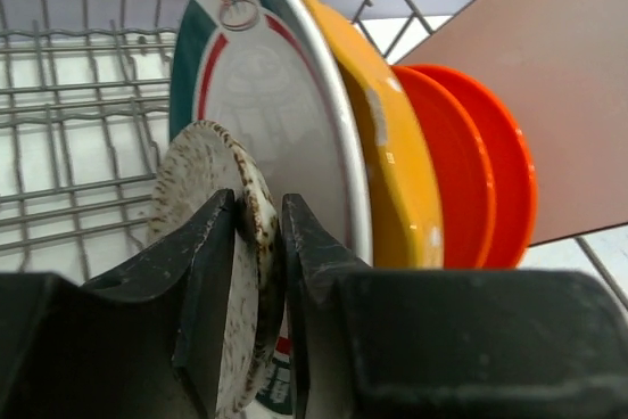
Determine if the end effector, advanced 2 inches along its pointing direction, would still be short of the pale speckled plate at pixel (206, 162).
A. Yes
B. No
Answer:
B
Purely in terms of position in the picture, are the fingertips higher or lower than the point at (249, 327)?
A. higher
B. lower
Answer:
A
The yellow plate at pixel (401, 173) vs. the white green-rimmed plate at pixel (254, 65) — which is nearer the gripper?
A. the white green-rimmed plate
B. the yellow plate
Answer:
B
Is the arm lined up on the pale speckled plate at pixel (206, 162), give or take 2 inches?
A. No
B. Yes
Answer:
B
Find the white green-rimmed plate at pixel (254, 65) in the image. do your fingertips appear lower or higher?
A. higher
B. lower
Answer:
B
